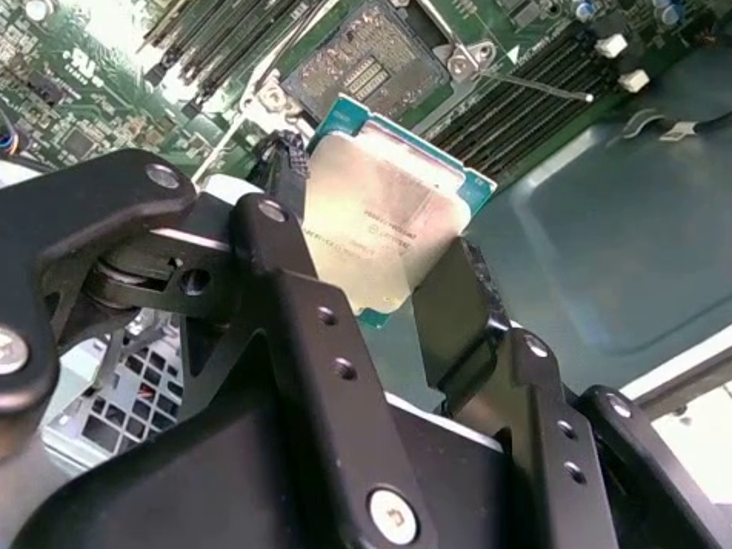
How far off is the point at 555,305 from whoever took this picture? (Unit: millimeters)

245 mm

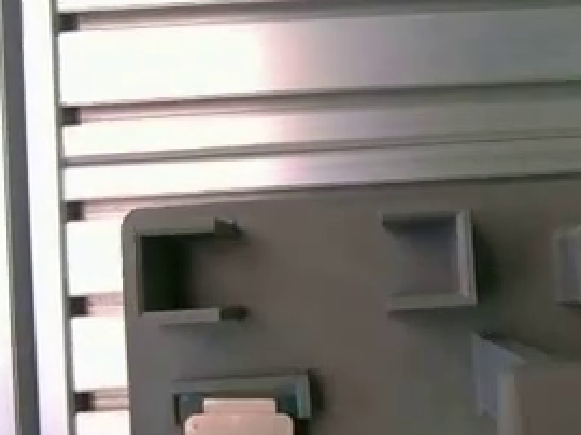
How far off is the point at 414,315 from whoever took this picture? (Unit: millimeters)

345 mm

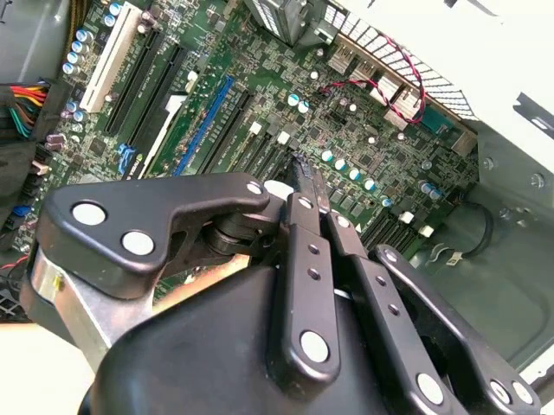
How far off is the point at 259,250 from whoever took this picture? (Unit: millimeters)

118 mm

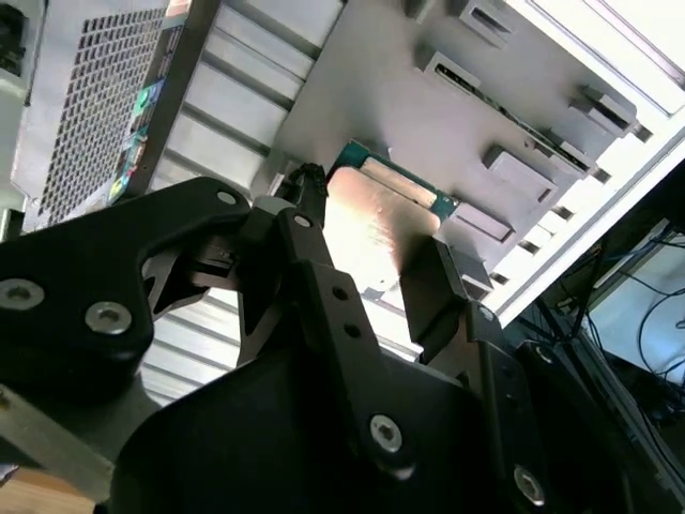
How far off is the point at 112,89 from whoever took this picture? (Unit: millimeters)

204 mm

